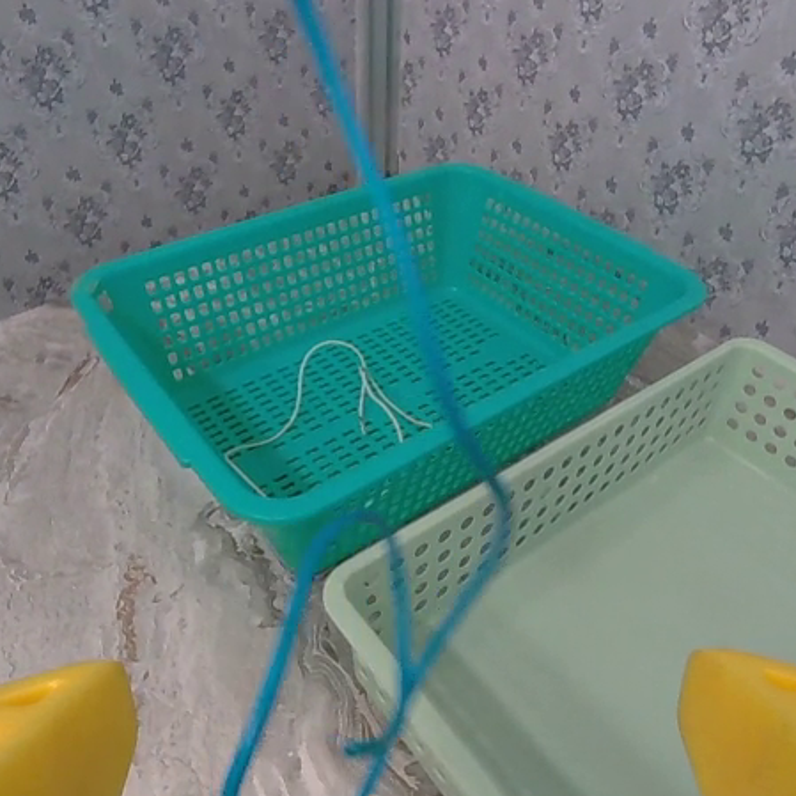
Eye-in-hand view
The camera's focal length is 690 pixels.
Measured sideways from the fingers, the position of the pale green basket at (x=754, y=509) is 23.1 cm right.
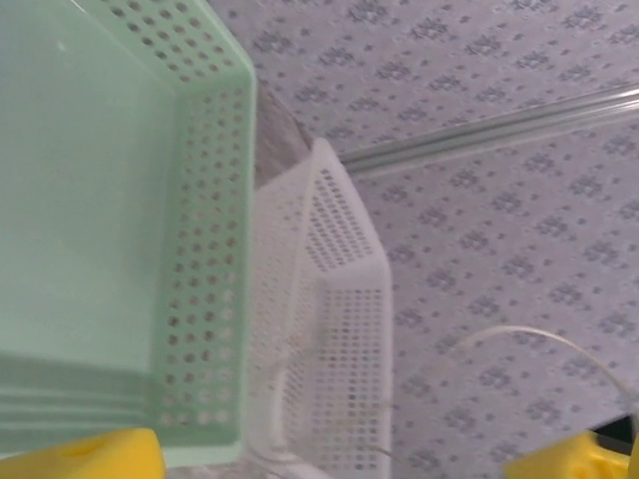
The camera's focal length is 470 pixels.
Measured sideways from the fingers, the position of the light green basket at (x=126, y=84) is 21.6 cm left.
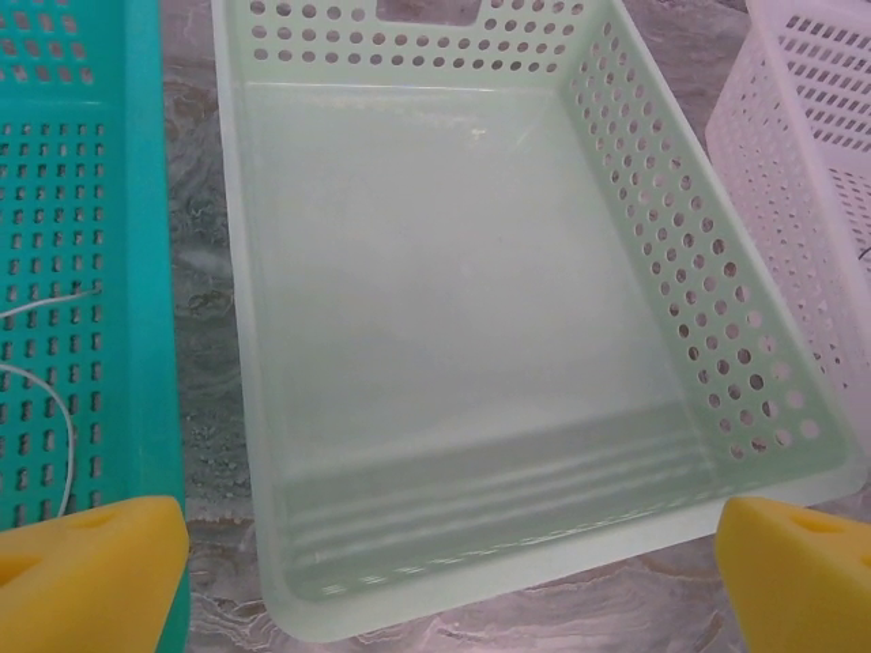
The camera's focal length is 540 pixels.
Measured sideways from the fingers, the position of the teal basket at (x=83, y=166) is 20.4 cm left.
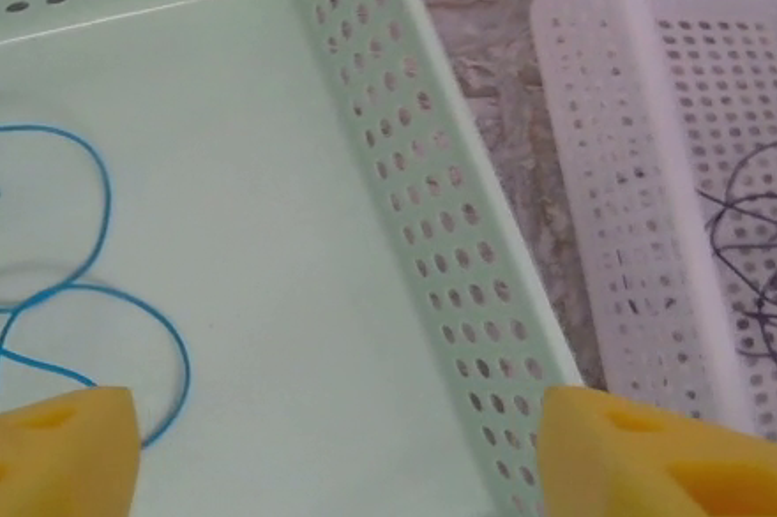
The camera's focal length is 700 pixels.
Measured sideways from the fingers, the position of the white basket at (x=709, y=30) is 22.2 cm right.
